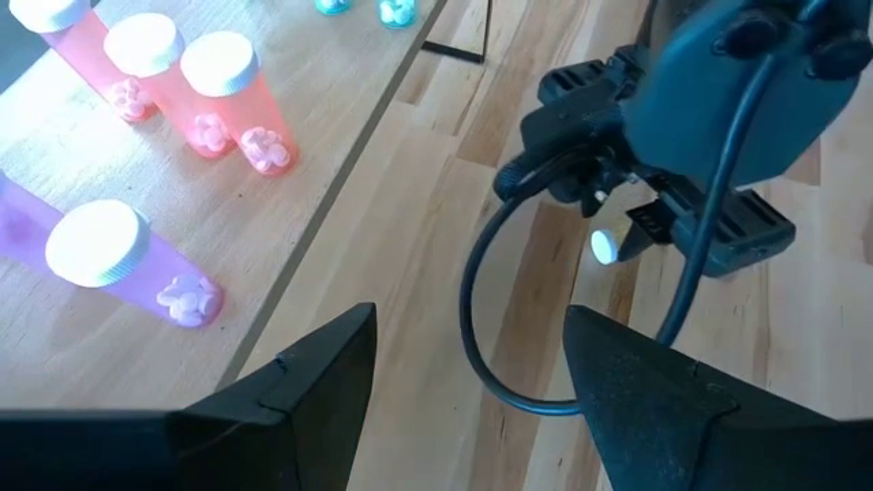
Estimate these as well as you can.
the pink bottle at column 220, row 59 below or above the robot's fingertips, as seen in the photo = above
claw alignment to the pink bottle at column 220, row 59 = left: 9.0 centimeters, up: 6.6 centimeters
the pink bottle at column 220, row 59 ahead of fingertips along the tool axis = 7.7 centimeters
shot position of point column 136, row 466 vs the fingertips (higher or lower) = lower
